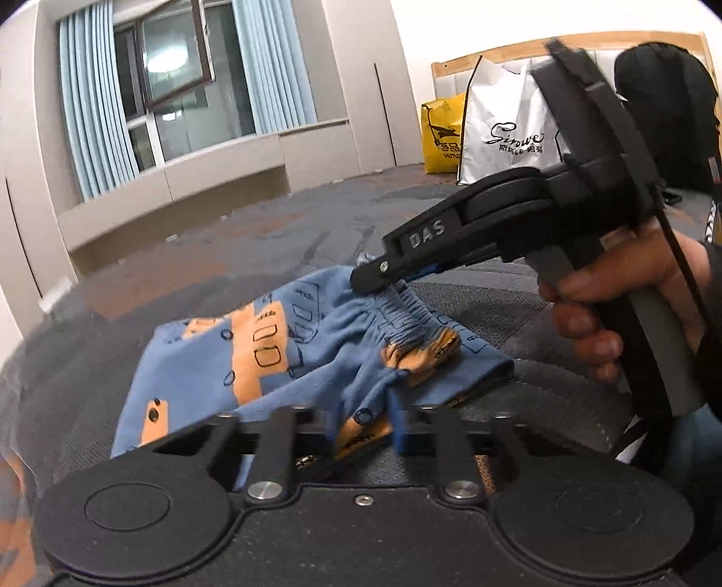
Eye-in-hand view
Seen from the camera, the yellow bag near (440, 136) lies at a depth of 91.3 cm.
Of the gathered elastic waistband near (406, 316) and the white bag near (505, 127), nearest the camera position is the gathered elastic waistband.
Of the two, the grey quilted bed near (487, 312) and the spot at (414, 352), the farther is the grey quilted bed near (487, 312).
For the spot at (183, 127) versus the spot at (151, 358), the deeper object is the spot at (183, 127).
